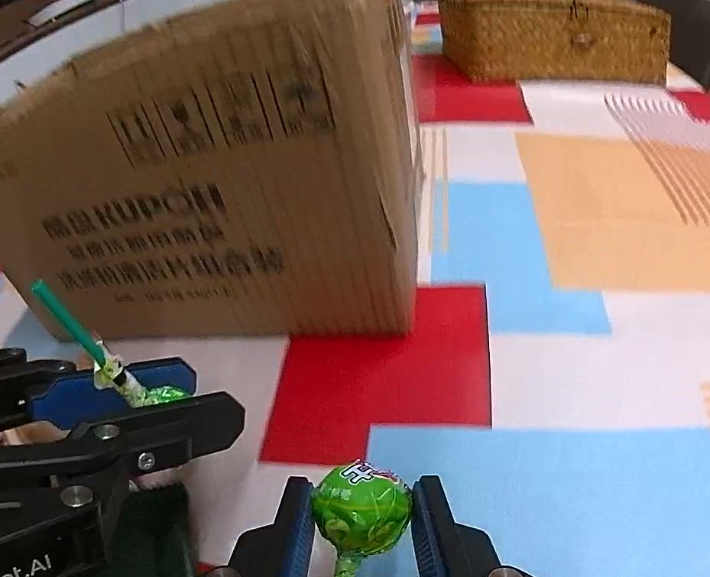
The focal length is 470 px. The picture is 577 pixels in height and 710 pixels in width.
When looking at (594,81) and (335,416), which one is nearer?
(335,416)

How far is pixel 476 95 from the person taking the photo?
0.434m

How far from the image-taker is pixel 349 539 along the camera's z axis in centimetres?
9.8

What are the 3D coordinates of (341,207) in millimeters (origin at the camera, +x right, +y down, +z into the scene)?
(-5, -30, 170)

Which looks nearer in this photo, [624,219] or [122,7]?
[624,219]

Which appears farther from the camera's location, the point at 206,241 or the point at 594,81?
the point at 594,81

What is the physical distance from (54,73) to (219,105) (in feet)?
0.739

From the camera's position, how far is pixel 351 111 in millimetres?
142

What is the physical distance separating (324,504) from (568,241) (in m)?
0.214

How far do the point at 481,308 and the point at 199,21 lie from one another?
0.241 meters

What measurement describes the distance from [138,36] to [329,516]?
30.9 cm

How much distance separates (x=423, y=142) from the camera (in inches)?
14.52

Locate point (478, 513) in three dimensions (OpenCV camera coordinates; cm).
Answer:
(4.5, 8.0, 15.3)

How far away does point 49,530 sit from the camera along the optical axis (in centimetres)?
6.1

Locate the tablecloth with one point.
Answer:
(624, 325)

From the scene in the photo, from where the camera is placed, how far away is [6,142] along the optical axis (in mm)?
158

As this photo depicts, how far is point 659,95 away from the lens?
1.353ft

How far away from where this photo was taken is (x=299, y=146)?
15.3 cm
